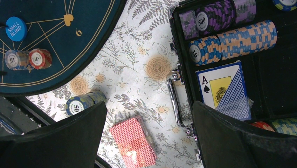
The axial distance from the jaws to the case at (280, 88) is 6 cm.
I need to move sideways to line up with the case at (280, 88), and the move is 20 cm right.
